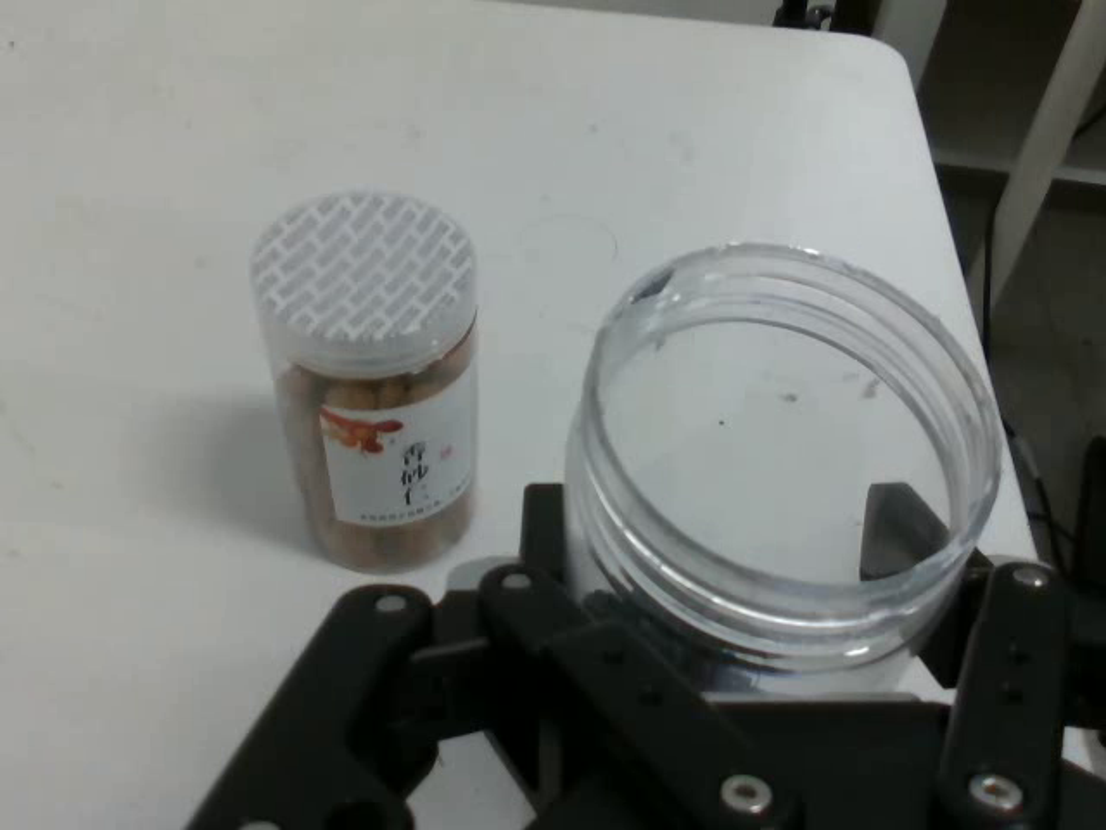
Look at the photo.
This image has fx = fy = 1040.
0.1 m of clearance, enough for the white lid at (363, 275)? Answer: yes
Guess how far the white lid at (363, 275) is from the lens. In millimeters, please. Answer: 295 mm
